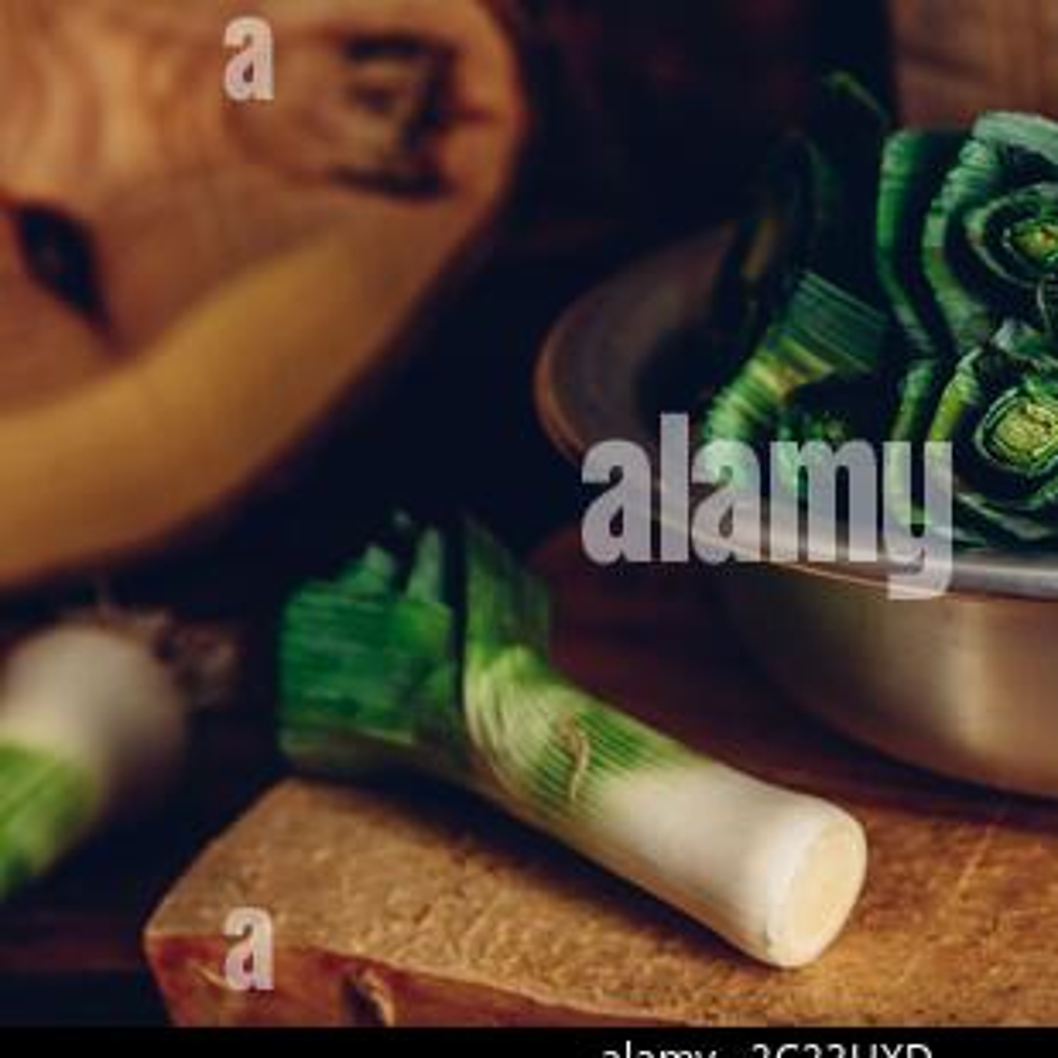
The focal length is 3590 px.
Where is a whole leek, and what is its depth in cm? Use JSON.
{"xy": [546, 744], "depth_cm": 83.8}
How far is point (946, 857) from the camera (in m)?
0.83
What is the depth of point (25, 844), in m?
0.91
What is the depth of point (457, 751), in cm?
85.6
